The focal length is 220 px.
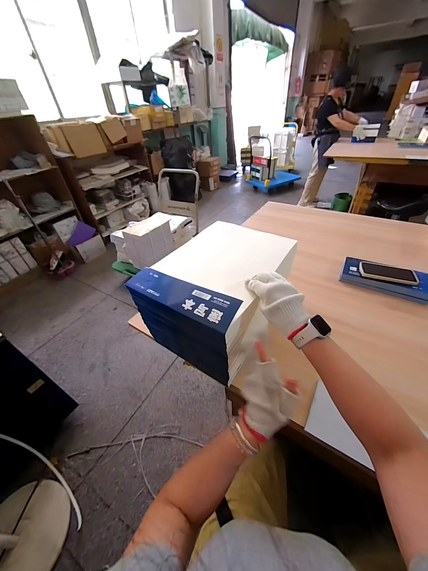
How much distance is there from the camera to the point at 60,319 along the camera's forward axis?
1.707 m

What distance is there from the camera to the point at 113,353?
1475 millimetres

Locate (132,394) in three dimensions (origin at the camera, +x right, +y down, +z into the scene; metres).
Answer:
(-0.483, 0.646, 1.294)

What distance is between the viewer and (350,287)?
784 millimetres

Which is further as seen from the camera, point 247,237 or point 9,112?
point 9,112

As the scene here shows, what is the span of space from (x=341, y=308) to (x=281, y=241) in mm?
390

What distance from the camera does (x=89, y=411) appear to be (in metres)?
1.226

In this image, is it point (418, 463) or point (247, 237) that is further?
point (247, 237)

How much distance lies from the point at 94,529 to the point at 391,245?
1.735 metres

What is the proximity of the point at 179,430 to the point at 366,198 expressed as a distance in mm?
2645

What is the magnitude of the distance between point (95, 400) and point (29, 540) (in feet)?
1.742

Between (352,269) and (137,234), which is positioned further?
(137,234)

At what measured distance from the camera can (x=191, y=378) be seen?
52.57 inches

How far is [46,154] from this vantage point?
6.143ft

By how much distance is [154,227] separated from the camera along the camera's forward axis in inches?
69.36

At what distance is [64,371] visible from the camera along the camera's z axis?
1388 millimetres

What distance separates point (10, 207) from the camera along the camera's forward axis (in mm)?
1764

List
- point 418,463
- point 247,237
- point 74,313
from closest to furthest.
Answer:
1. point 418,463
2. point 247,237
3. point 74,313

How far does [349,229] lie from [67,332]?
1.966m

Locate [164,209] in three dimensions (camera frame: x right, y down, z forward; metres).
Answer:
(-0.510, -0.776, 2.225)

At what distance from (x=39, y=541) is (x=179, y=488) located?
3.525ft

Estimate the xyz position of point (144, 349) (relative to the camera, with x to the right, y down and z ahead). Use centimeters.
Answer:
(-47.6, 44.0, 150.4)

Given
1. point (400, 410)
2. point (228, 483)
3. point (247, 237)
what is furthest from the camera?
point (247, 237)
